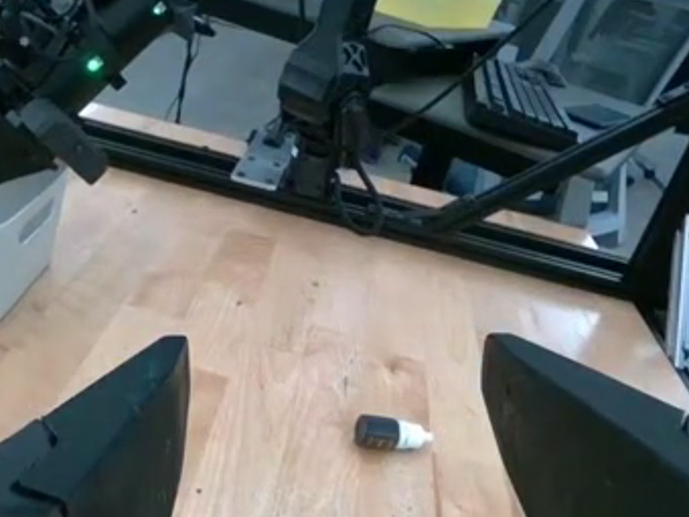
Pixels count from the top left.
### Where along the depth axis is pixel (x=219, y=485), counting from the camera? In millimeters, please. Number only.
365

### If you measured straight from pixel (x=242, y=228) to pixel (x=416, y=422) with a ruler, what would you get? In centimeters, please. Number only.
27.0

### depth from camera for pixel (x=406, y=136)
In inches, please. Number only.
38.6

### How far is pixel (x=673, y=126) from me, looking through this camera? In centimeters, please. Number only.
64.2

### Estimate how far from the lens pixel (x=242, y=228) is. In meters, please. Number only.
0.634

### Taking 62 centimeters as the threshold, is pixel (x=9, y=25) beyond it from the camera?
No.

